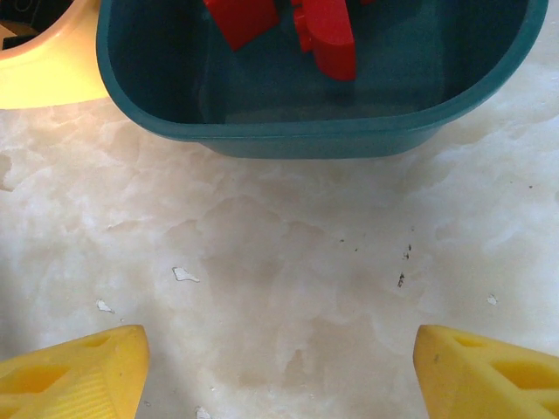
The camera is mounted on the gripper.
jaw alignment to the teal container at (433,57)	7.8 cm right / 6.9 cm up
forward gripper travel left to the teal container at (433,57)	12.0 cm
